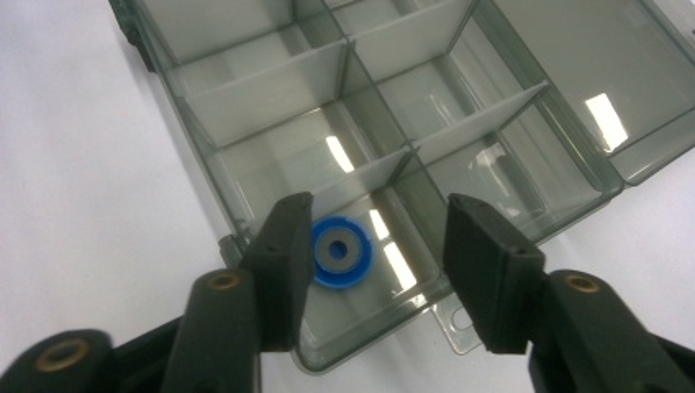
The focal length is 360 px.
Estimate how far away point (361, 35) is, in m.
0.133
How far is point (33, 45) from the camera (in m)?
0.165
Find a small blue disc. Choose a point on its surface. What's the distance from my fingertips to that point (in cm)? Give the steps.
Where the fingertips would meet: at (374, 217), depth: about 11.2 cm
Small blue disc: at (341, 238), depth: about 14.5 cm
Forward = object depth - fingertip depth = 14.5 - 11.2 = 3.3 cm
Right of the fingertips: about -1.1 cm
Down from the fingertips: about 1.0 cm
Distance = sqrt(forward^2 + right^2 + down^2) = sqrt(3.3^2 + (-1.1)^2 + 1.0^2) = 3.6 cm
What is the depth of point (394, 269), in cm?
15.2
